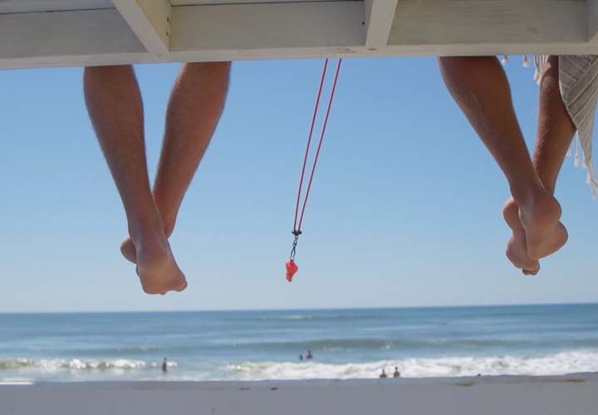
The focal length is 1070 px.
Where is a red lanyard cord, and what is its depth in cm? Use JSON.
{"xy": [317, 152], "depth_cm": 192.3}
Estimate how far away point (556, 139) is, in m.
1.510
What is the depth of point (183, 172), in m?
1.453
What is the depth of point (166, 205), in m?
1.448
